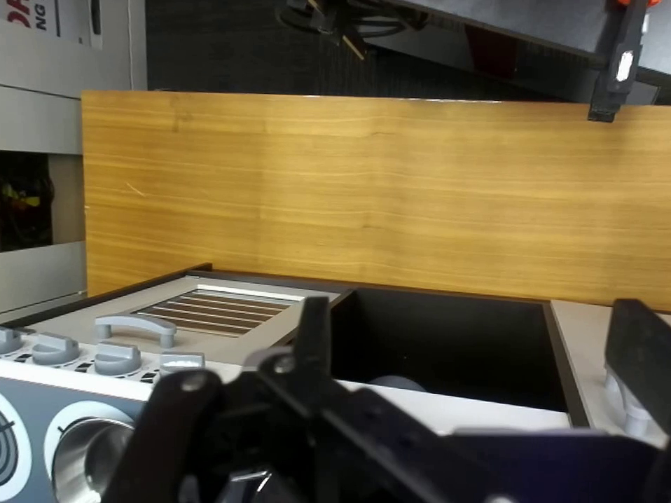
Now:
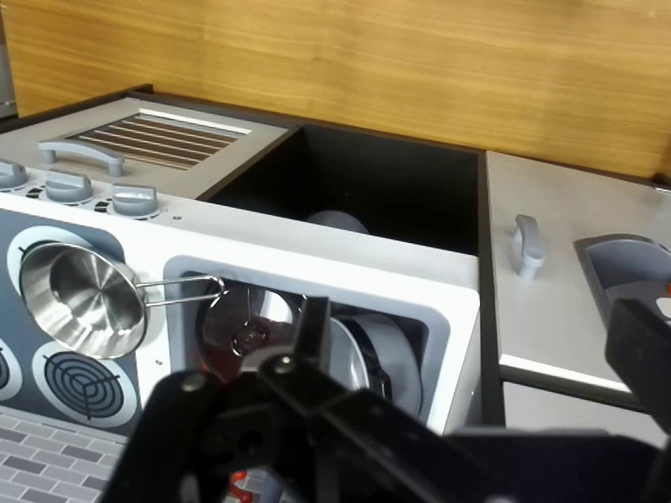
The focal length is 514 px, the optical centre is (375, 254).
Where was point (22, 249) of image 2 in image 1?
[61, 429]
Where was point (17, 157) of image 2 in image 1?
[73, 334]
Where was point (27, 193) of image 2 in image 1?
[76, 368]
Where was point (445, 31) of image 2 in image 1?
[491, 189]
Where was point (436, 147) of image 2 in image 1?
[495, 300]
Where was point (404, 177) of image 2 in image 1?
[464, 334]
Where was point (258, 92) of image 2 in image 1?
[311, 261]
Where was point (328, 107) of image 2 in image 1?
[380, 270]
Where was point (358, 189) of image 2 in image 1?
[416, 351]
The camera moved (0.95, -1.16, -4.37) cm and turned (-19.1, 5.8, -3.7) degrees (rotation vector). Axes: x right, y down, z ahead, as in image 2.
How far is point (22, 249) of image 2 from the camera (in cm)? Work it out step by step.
Match in image 1: (61, 429)
Lens distortion: small
With the camera's turn undone = (61, 429) rotated by (19.1, -5.8, 3.7) degrees = (-3, 235)
Parallax in x = -3 - 22 = -25 px
Pixels from centre = -3 - 375 = -378 px
Depth = (focal length * move right - pixels from centre * move ahead) / parallax = (514 * 0.95 - (-378) * (-4.37)) / (-25) = (488.3 - 1651.86) / (-25) = -1163.56 / (-25) = 46.5 cm
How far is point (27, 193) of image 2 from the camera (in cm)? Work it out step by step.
Match in image 1: (76, 368)
Lens distortion: small
With the camera's turn undone = (76, 368) rotated by (19.1, -5.8, 3.7) degrees = (4, 174)
Parallax in x = 4 - 27 = -23 px
Pixels from centre = 4 - 375 = -371 px
Depth = (focal length * move right - pixels from centre * move ahead) / parallax = (514 * 0.95 - (-371) * (-4.37)) / (-23) = (488.3 - 1621.27) / (-23) = -1132.97 / (-23) = 49.3 cm
